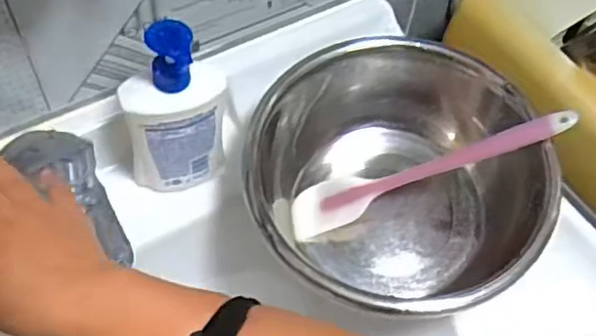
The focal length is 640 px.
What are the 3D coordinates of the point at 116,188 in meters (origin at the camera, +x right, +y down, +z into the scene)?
(-0.176, 0.019, 0.620)

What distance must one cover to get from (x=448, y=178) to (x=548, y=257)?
12.4cm

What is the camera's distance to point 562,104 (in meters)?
0.657

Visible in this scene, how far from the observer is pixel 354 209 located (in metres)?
0.626

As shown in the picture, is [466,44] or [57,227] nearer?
[57,227]

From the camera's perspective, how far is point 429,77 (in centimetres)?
53.6

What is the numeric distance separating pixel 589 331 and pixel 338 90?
1.019 feet

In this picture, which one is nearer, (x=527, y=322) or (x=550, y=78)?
(x=527, y=322)

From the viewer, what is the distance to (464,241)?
629 millimetres

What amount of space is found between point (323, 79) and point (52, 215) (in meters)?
0.251

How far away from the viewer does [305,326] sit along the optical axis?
33.4 cm

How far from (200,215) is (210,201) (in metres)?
0.017

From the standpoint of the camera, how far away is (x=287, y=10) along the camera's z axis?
679 millimetres

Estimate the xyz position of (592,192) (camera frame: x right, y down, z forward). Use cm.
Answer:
(31.0, 2.6, 66.6)

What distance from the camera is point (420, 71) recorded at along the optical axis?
1.757 feet

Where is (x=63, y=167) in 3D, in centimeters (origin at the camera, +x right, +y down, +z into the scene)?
(-19.1, 0.0, 51.9)

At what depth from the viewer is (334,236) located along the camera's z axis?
0.633 meters

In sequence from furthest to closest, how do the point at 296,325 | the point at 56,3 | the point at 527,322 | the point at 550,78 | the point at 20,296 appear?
the point at 550,78, the point at 527,322, the point at 56,3, the point at 20,296, the point at 296,325

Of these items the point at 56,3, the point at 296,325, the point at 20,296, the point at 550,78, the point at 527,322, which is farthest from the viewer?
the point at 550,78

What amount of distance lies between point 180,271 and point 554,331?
13.86 inches

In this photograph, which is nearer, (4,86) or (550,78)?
(4,86)

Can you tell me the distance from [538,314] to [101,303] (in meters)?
0.399

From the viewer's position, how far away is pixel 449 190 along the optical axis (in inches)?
25.68
